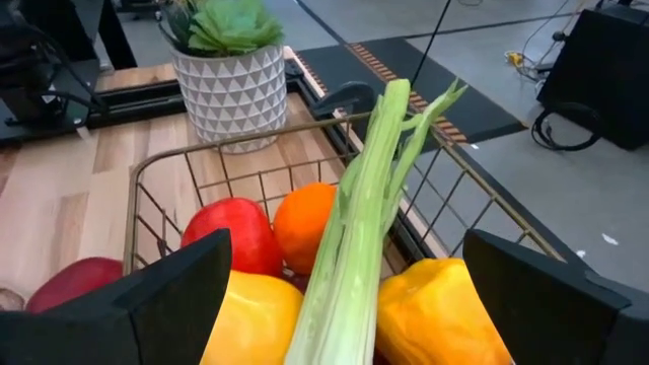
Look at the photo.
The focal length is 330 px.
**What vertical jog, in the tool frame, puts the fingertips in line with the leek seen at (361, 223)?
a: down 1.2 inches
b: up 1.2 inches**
a

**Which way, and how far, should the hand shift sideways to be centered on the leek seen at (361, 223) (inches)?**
Right 0.4 inches

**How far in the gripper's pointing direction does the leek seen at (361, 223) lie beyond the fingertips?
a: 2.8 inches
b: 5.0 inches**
a

